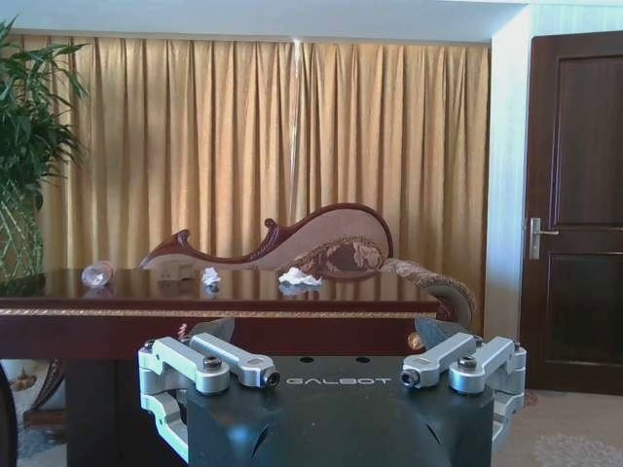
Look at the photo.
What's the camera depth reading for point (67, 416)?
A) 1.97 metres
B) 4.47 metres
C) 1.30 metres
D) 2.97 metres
C)
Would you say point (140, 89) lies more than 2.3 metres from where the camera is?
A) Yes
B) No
A)
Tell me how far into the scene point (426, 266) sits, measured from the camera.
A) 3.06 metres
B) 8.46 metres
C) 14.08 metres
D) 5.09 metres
A)
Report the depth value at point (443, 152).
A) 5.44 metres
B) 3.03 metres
B)
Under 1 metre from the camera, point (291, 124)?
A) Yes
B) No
B)
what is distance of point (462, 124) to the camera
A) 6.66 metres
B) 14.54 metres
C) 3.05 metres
C)
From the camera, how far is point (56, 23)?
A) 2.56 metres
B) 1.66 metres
A)
